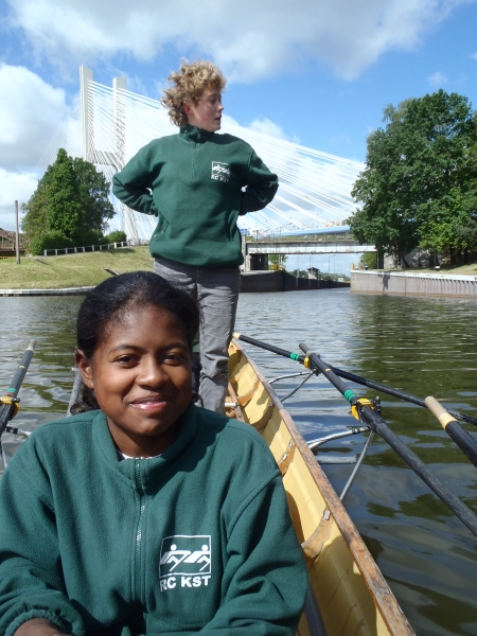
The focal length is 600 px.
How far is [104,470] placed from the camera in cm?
163

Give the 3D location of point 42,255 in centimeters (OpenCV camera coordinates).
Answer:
(-1566, -496, 4806)

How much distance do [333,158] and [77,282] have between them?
1162 inches

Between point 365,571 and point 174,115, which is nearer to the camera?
point 365,571

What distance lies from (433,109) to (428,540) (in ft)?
146

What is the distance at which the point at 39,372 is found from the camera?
8.79 meters

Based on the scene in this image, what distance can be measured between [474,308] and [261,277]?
3769 cm

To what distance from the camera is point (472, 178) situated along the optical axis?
41719 mm

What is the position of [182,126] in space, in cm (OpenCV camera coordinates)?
(-34, -116, 363)

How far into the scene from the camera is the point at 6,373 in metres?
8.64

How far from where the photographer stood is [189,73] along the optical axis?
3.45 metres

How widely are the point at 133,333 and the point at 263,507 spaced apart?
1.91 ft

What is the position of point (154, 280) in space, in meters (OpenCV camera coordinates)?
(-0.25, -0.11, 1.81)

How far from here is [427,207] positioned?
4194 centimetres

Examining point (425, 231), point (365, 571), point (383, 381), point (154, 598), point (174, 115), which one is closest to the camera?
point (154, 598)

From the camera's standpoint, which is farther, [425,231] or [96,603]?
[425,231]

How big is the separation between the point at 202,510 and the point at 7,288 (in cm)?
3540

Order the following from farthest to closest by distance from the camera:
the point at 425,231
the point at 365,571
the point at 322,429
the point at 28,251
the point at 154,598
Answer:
the point at 28,251 → the point at 425,231 → the point at 322,429 → the point at 365,571 → the point at 154,598

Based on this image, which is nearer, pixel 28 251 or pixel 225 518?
pixel 225 518

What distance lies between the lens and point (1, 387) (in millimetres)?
7566

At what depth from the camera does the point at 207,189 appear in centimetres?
354

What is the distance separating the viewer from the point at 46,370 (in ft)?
29.5

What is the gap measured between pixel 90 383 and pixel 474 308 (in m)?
22.0
